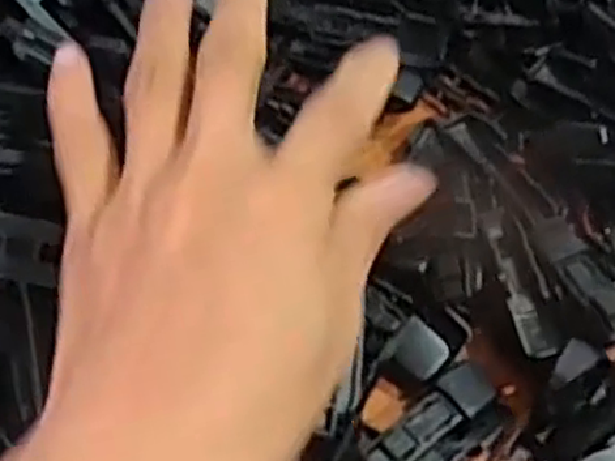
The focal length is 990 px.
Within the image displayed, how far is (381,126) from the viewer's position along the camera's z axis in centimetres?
36.9

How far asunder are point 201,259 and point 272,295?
0.061 ft

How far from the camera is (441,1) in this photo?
374mm

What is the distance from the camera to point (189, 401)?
0.688ft

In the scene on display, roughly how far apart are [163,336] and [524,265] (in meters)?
0.147

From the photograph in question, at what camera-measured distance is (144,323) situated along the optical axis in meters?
0.220

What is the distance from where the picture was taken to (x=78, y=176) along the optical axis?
0.873 feet

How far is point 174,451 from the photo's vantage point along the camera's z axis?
0.678 ft

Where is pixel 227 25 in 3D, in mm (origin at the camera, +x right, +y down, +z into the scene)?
(-21, -55, 266)

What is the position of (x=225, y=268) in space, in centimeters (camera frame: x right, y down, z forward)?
(-1.8, 0.8, 22.2)

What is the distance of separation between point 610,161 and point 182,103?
6.28 inches

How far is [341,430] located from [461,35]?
17.5cm

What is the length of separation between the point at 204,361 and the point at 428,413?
0.108 m

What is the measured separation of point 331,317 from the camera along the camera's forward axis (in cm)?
23.3

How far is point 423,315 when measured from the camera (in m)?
0.320

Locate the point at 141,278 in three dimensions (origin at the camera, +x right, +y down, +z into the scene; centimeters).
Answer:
(-3.8, 1.1, 22.7)

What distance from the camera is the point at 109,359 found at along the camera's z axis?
0.217 meters
